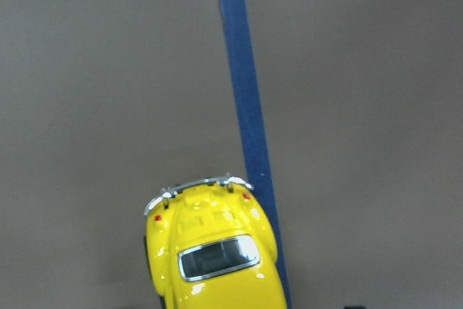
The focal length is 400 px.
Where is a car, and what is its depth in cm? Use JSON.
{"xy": [212, 254], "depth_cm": 13.1}
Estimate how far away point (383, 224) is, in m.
0.17
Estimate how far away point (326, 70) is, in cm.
16.2
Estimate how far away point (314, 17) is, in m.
0.16
